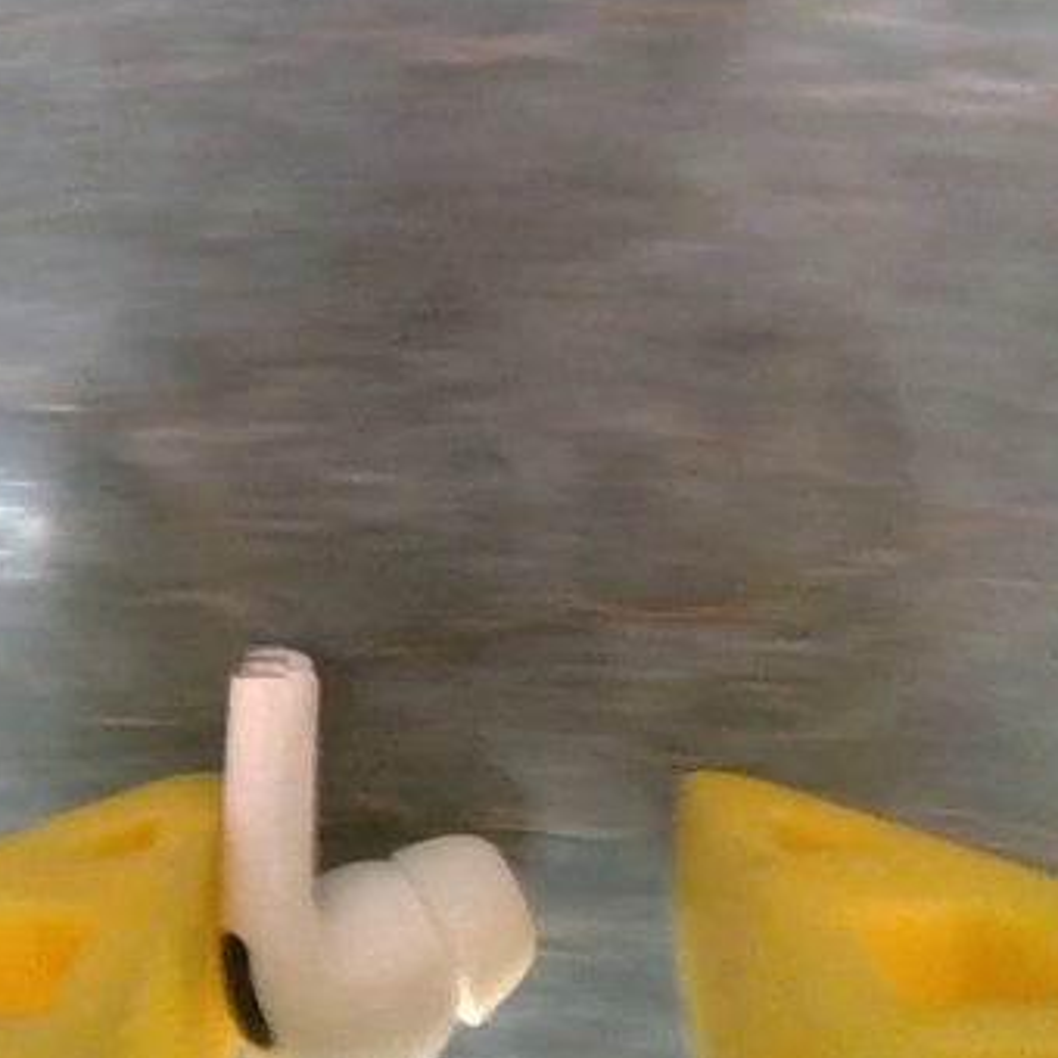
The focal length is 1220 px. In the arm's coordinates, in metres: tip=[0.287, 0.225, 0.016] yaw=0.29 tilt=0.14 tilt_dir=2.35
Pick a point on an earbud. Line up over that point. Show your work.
Earbud: pixel (356, 966)
Spot straight below the gripper: (465, 830)
Error right in the image ≈ -0.007 m
Error up in the image ≈ 0.001 m
Image right, in the arm's axes = (cos(yaw), sin(yaw)) = (cos(0.29), sin(0.29)) = (0.958, 0.286)
Image up, in the arm's axes = (-sin(yaw), cos(yaw)) = (-0.286, 0.958)
Move = error right × image right + error up × image up = -0.007 × (0.958, 0.286) + 0.001 × (-0.286, 0.958) = (-0.007, -0.001) m
Target = tip + move = (0.287, 0.225) + (-0.007, -0.001) = (0.280, 0.224) m
Length of the move = √((-0.007)² + (-0.001)²) = 0.007 m
Lined up before moving (within 0.02 m)? 0.007 < 0.02, so yes
